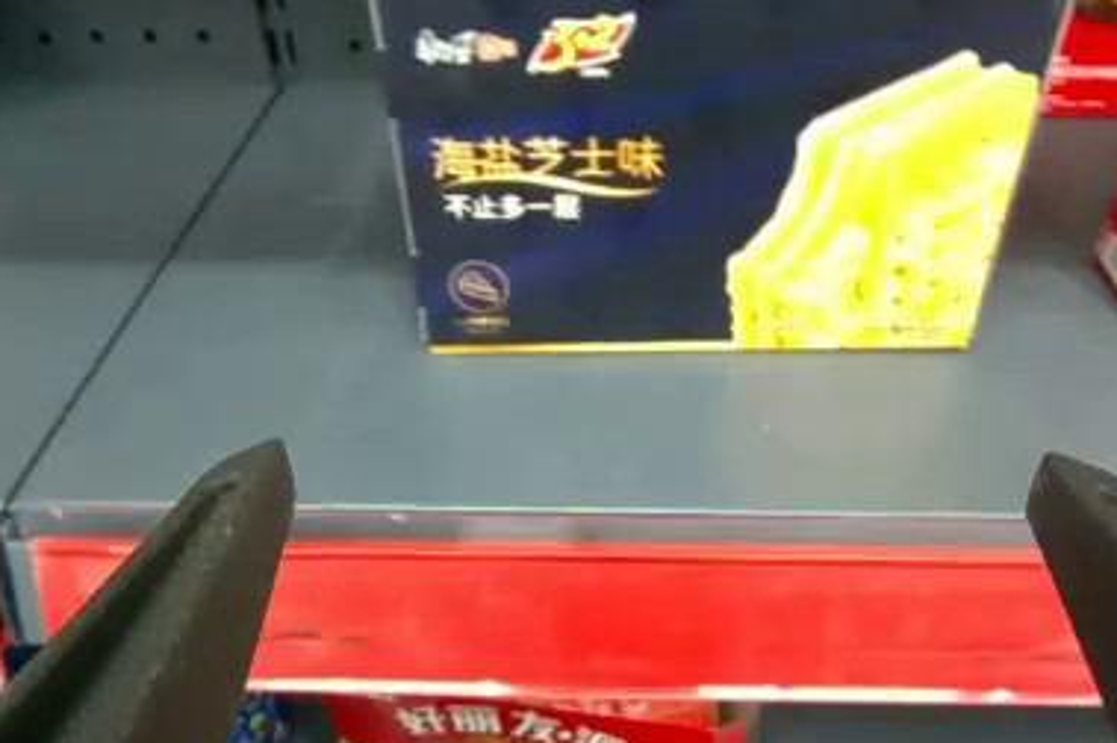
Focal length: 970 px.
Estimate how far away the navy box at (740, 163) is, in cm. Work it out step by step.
Actual span ~ 16.3 cm
Edge pixels: (396, 163), (1024, 163)
Apparent span = 1024 - 396 = 628 px
Depth = focal length * actual span / apparent span = 970 * 16.3 / 628 = 25.2 cm
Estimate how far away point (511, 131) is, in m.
0.245
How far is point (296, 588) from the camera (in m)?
0.253
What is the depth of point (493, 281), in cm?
27.4
